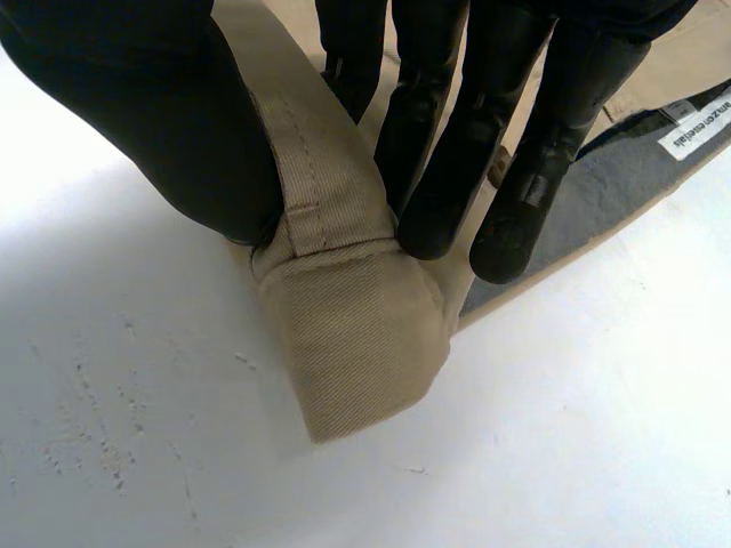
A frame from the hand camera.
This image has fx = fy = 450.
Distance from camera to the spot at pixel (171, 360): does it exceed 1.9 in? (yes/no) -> Yes
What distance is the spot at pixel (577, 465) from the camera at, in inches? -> Looks like 6.6 in.
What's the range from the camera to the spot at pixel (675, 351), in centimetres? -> The spot at pixel (675, 351) sits about 21.9 cm away.
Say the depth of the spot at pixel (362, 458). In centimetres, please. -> About 13.3 cm from the camera.
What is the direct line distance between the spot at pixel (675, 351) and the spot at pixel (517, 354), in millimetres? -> That's roughly 104 mm.
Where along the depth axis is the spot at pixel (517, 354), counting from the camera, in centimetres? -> It's roughly 17.4 cm from the lens.
